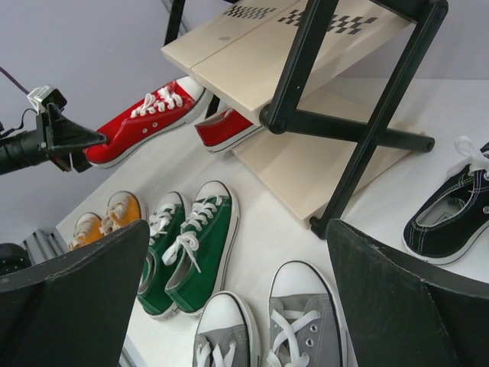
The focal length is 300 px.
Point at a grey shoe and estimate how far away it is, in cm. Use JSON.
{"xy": [308, 332], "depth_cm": 31.5}
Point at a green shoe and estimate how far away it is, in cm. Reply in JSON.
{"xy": [201, 250], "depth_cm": 45.7}
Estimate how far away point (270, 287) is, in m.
0.427
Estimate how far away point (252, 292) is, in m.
0.434
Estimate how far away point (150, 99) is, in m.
0.509
